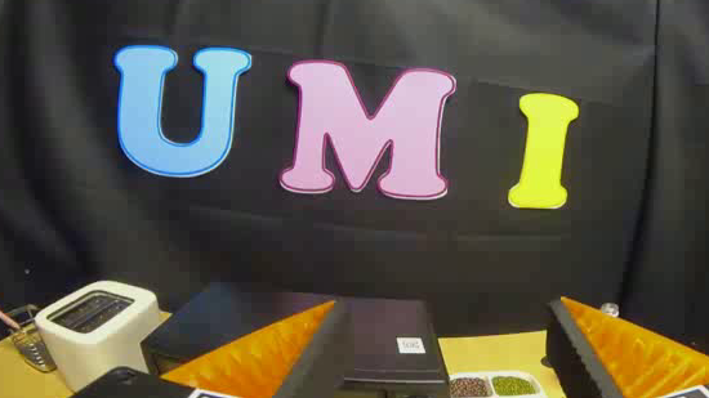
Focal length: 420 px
Q1. How far is the toaster oven at (374, 393) from where the picture was taken? Round it. Write numbers in words.
A1. Thirty-nine centimetres

Q2. Distance of the spot at (128, 128) from the lens? Round it. Write numbers in words.
A2. Eighty-three centimetres

Q3. The spot at (364, 205) is how far from the camera? Round it. Write numbers in words.
A3. Ninety centimetres

Q4. how far the spot at (261, 291) from the toaster oven at (374, 393)
Round it. Write numbers in words.
A4. Thirty centimetres

Q5. Depth to the spot at (204, 281), please. Round it. Write numbers in words.
A5. Ninety centimetres

Q6. Estimate depth: the spot at (334, 273). Round it. Write numbers in words.
A6. Ninety-two centimetres

Q7. In three-dimensional space, how far apart are the spot at (476, 253) and the spot at (128, 128)? Round it. Write numbers in words.
A7. Eighty-four centimetres

Q8. The spot at (476, 253) — depth? Round it. Write numbers in words.
A8. Ninety-four centimetres

